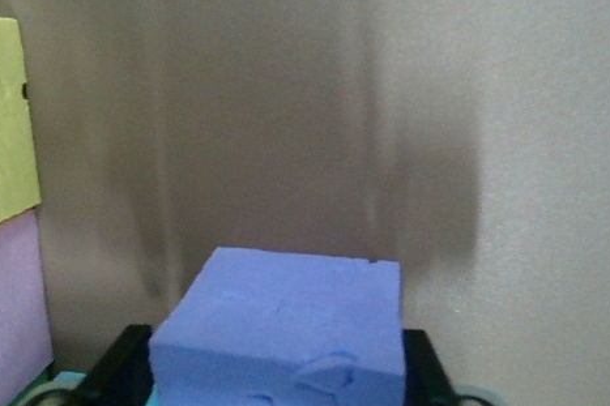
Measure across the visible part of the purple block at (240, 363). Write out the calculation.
True size ≈ 5.7 cm
Opposite edges: (152, 363), (402, 363)
Apparent size = 402 - 152 = 250 px
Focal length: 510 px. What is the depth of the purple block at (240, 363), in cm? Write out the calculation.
Depth = focal length × true size / apparent size = 510 × 5.7 / 250 = 11.6 cm
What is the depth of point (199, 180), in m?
0.17
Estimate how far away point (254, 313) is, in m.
0.12
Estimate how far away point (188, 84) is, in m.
0.16
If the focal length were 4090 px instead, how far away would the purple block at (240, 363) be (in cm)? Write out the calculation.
Depth = focal length × true size / apparent size = 4090 × 5.7 / 250 = 93.3 cm
